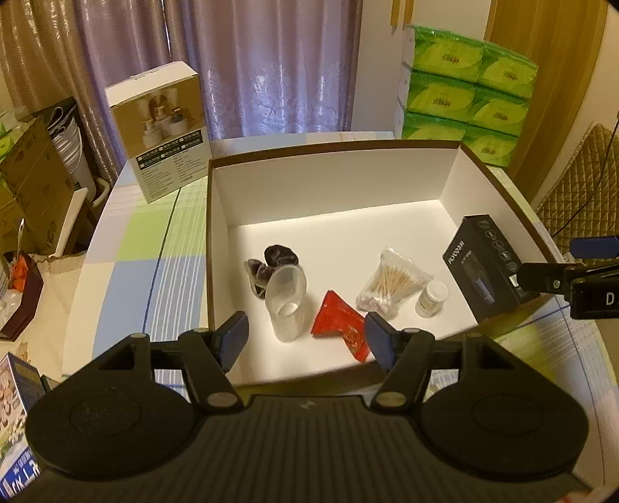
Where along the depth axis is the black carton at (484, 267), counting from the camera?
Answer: 28.8 centimetres
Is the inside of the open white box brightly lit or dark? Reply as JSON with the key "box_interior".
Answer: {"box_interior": "brightly lit"}
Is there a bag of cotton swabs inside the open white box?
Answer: Yes, a clear bag of cotton swabs is lying in the box.
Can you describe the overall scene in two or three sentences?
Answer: An open white box with a brown rim sits on a table with a pastel checked covering, holding a handful of small items. Around it are a printed carton, a stack of green packs and shiny curtains, with other clutter off to the left. Black gripper parts fill the bottom of the view.
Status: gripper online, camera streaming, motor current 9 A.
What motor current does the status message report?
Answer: 9 A
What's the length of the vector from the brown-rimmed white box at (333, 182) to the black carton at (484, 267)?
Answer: 21.7 centimetres
